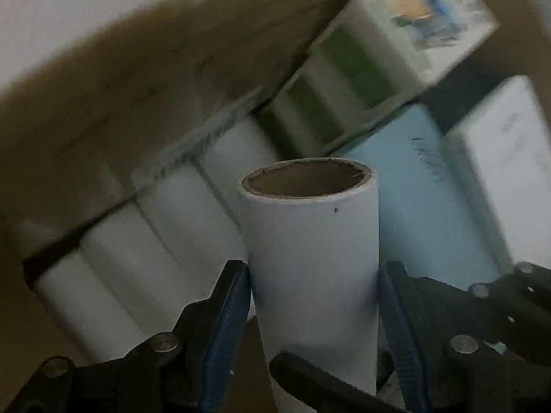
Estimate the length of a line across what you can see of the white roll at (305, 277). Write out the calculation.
Actual span ≈ 3.9 cm
Opposite edges: (252, 278), (377, 276)
Apparent span = √((377 − 252)² + (278 − 276)²) = 125 px
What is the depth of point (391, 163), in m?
0.17
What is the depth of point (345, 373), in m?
0.12
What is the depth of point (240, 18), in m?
0.12
